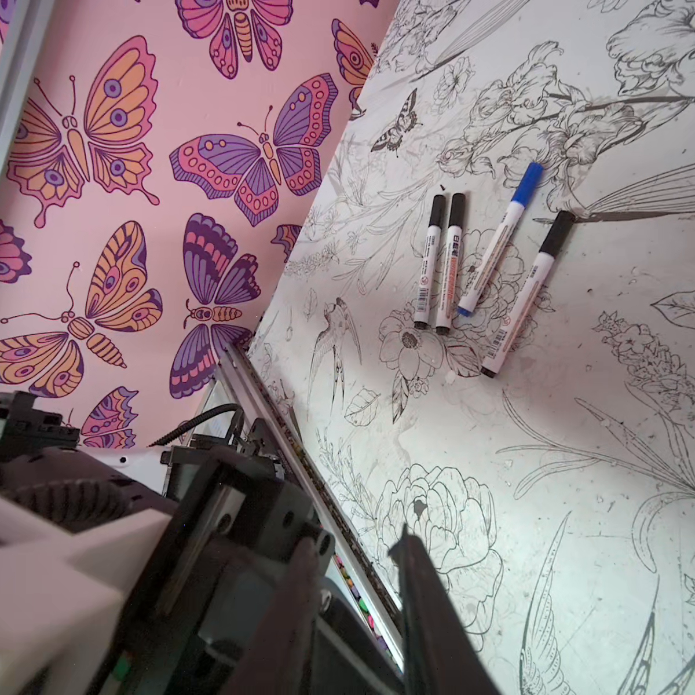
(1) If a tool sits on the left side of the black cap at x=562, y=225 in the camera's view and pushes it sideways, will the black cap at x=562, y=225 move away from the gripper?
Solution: yes
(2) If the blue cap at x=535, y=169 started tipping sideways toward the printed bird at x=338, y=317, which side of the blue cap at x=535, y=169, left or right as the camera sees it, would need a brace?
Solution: left
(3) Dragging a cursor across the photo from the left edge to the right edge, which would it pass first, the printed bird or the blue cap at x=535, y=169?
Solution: the printed bird
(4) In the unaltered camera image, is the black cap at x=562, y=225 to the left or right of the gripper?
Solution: right
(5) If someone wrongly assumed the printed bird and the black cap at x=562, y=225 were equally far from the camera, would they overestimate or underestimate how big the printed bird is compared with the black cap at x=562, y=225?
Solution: underestimate
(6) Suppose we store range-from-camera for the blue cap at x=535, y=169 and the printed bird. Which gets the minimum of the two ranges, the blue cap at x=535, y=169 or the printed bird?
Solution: the blue cap
